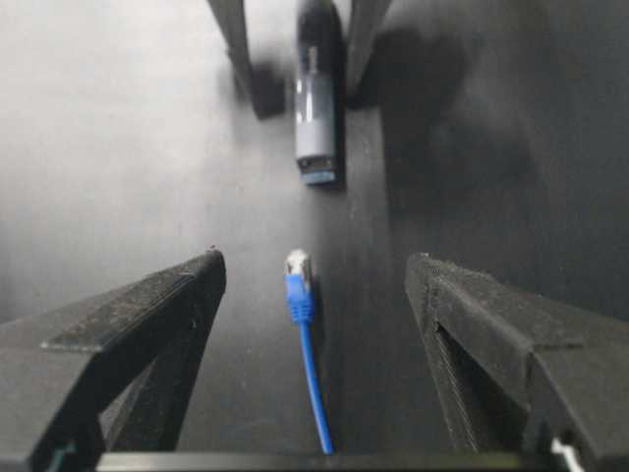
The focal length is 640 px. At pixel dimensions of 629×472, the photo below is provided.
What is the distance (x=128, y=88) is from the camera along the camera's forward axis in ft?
1.31

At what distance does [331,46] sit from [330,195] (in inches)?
3.31

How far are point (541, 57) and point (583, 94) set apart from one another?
1.34 inches

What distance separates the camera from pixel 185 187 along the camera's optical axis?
364 mm

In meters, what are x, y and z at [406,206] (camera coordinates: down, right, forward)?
(-0.021, 0.052, 0.344)

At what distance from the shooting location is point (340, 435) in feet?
0.98

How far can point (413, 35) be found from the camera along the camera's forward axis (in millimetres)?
388

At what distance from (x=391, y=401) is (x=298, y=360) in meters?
0.05

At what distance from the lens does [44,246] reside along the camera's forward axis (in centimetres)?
35.9

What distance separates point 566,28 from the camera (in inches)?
14.84

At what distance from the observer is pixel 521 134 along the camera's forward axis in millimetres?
352

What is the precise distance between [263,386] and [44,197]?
17.4 centimetres

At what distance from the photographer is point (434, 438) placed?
0.29m

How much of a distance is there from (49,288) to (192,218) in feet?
0.28

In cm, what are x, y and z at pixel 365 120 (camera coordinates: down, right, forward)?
(-7.2, 3.1, 36.8)

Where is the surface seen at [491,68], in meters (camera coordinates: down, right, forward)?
(-0.103, 0.106, 0.372)

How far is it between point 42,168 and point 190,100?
0.10 metres

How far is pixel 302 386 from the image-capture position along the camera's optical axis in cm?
31.2
